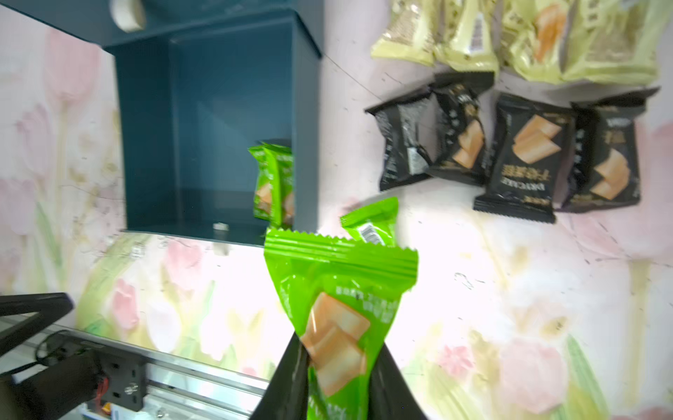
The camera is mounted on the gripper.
### How far is it from the spot at 348,276 over to the spot at 499,26?
1) 11.1 centimetres
2) 22.6 centimetres
2

### Check whether the spot at 348,276 lies at a greater depth than the spot at 494,112.
1) Yes
2) No
2

### Estimate depth: the spot at 341,154.
1) 49.5 centimetres
2) 23.1 centimetres
2

### I need to know which is nearer the camera, the spot at 499,26 or the spot at 122,142.
1) the spot at 122,142
2) the spot at 499,26
2

### Estimate depth: the spot at 517,164.
1) 34.2 centimetres
2) 9.4 centimetres
3) 17.9 centimetres
3

### Please report the distance between the lens and the spot at 501,120.
1) 18.6 centimetres
2) 10.9 centimetres
3) 6.4 centimetres
1

### Compute the norm of the vector from the spot at 122,142 to the spot at 341,154.
1) 5.7 centimetres
2) 13.9 centimetres
3) 8.9 centimetres
4) 21.7 centimetres
4

